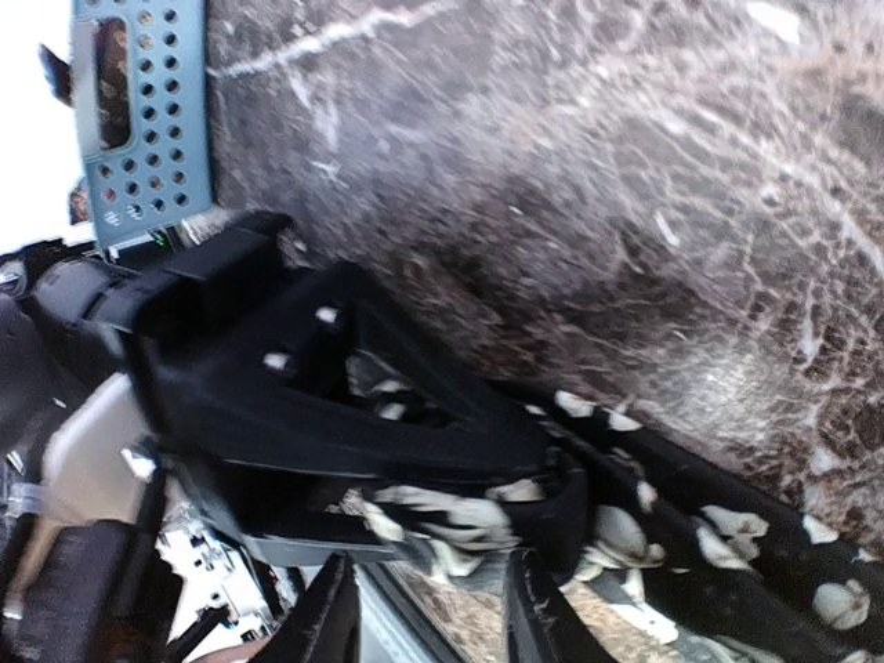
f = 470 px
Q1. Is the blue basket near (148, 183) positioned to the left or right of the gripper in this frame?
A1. left

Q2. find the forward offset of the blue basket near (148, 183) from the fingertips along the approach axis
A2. 7.8 inches

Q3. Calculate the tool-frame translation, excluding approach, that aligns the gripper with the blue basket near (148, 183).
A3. 6.9 inches left; 2.5 inches up

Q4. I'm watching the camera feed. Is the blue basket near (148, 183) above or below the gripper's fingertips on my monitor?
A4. above

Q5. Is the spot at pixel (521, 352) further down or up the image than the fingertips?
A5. up

